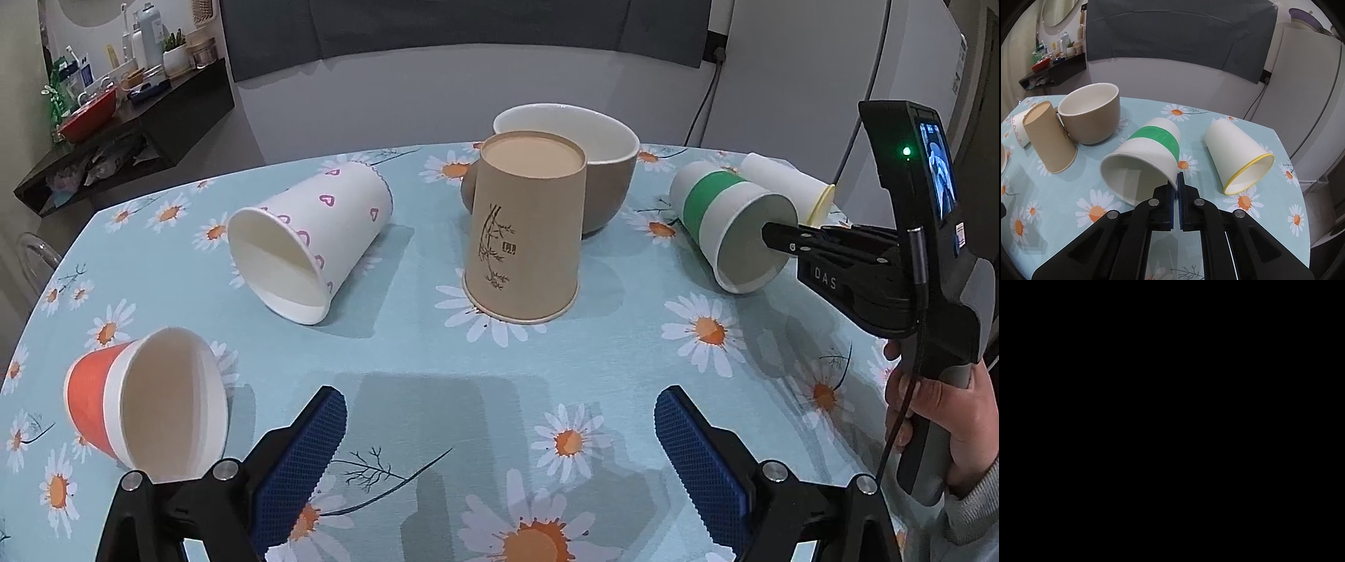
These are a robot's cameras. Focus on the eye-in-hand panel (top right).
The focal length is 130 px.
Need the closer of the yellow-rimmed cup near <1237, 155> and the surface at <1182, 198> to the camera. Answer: surface at <1182, 198>
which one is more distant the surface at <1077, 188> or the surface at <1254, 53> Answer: surface at <1254, 53>
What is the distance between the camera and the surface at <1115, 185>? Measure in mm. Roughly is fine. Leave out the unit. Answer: 123
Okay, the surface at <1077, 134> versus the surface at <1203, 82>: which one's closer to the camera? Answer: surface at <1077, 134>
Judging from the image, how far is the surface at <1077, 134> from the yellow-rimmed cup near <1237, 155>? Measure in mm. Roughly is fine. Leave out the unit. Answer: 200
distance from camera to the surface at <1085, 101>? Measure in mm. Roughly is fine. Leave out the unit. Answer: 184
